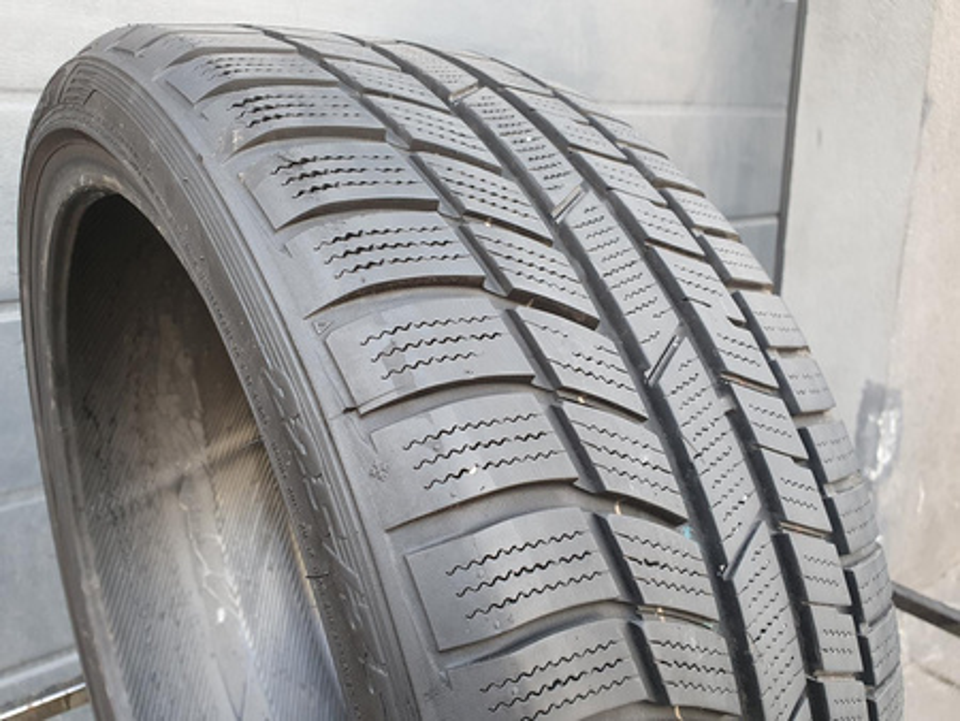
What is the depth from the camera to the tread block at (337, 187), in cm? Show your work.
Opposite edges: (250, 193), (412, 168)
True size across the line of sight ≈ 5.0 cm
Size in pixels = √((412 - 250)² + (193 - 168)²) = 164 px
Focal length ≈ 720 px
Depth = focal length · true size / size in pixels = 720 · 5.0 / 164 = 22.0 cm
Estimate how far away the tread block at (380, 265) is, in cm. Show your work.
Opposite edges: (287, 279), (466, 248)
True size across the line of sight ≈ 5.2 cm
Size in pixels = √((466 - 287)² + (279 - 248)²) = 182 px
Depth = focal length · true size / size in pixels = 720 · 5.2 / 182 = 20.6 cm
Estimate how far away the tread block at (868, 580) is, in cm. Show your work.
Opposite edges: (879, 546), (864, 623)
True size across the line of sight ≈ 3.1 cm
Size in pixels = √((879 - 864)² + (623 - 546)²) = 78 px
Depth = focal length · true size / size in pixels = 720 · 3.1 / 78 = 28.6 cm
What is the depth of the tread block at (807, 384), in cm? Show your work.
Opposite edges: (792, 354), (816, 414)
True size across the line of sight ≈ 2.5 cm
Size in pixels = √((816 - 792)² + (414 - 354)²) = 65 px
Depth = focal length · true size / size in pixels = 720 · 2.5 / 65 = 27.7 cm
